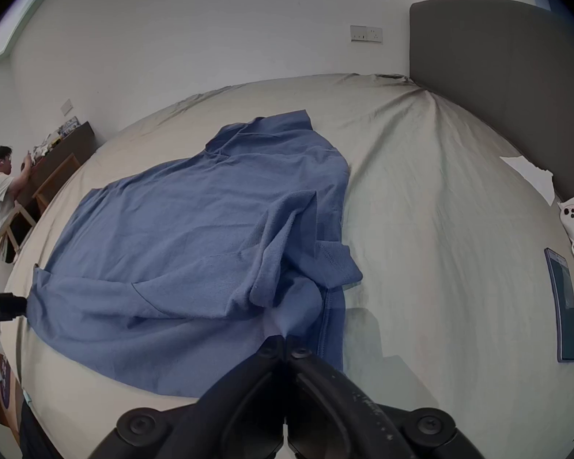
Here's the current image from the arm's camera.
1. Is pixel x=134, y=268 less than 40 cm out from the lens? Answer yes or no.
yes
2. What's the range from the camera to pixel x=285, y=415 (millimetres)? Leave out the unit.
76
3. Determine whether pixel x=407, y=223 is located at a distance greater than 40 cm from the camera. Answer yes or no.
no
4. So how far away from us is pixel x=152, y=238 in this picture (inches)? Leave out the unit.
9.7
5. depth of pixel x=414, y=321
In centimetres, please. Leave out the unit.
13.6
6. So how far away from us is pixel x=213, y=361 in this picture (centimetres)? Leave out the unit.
13.7
